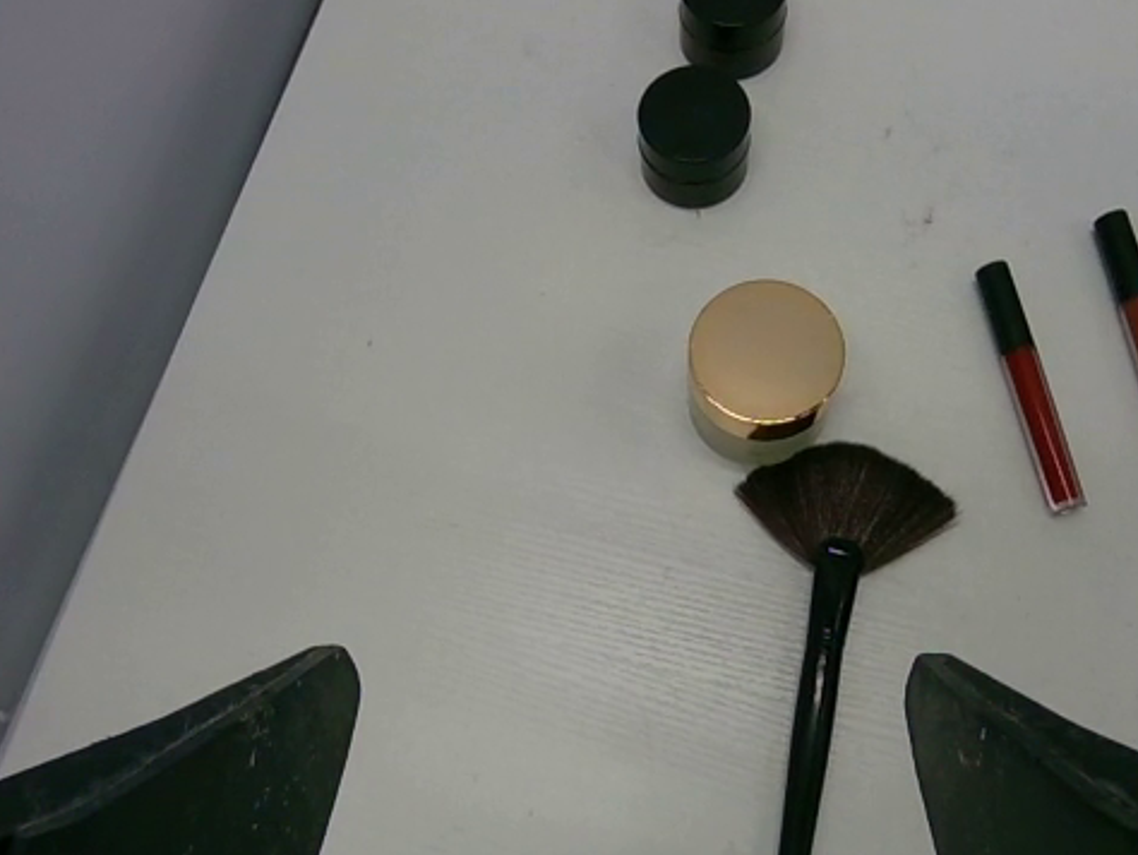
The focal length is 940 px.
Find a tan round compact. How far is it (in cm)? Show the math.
Pixel: (767, 344)
Endpoints: (767, 282), (767, 462)
Apparent size = 462 - 282 = 180 px
True size: about 6.4 cm
Distance from the camera = focal length * true size / apparent size = 940 * 6.4 / 180 = 33.4 cm
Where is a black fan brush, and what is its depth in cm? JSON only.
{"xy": [843, 505], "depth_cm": 34.8}
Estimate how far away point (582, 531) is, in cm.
36.0
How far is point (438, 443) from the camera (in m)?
0.370
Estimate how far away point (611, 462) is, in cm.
36.5
